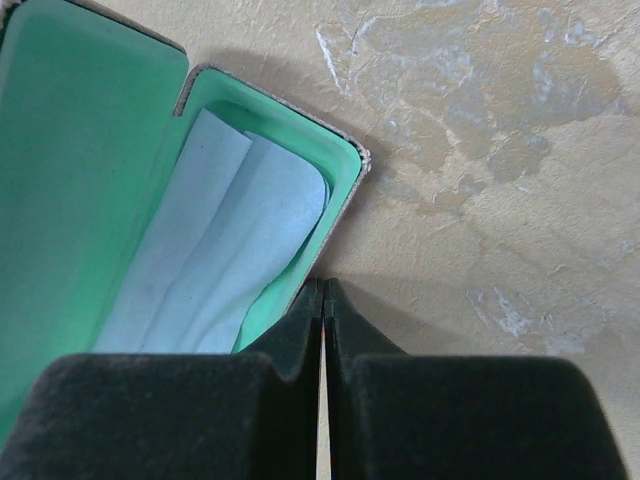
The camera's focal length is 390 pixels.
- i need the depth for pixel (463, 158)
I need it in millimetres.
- around 134 mm
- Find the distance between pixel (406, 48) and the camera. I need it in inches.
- around 5.1 in
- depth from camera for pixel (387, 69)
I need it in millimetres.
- around 132 mm
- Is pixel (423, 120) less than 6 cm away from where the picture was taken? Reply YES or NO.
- NO
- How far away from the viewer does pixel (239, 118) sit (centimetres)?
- around 14.0 cm
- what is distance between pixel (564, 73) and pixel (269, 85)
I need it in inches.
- around 3.8 in
